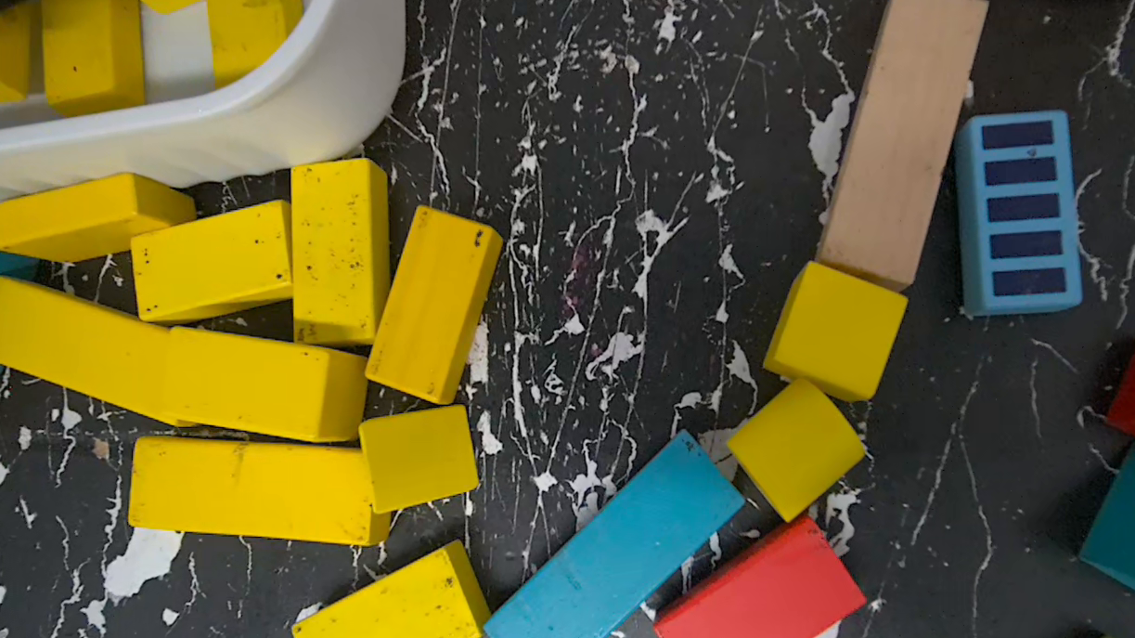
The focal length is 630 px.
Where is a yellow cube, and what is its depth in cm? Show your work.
Position in the image: (843, 317)
Edge pixels: (781, 313), (889, 354)
Span in the image = √((889 − 781)² + (354 − 313)²) = 116 px
Actual span ≈ 3.3 cm
Depth = focal length × actual span / span in the image = 630 × 3.3 / 116 = 17.9 cm
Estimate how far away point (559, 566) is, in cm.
20.2
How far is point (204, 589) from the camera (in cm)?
23.2
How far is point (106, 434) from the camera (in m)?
0.241
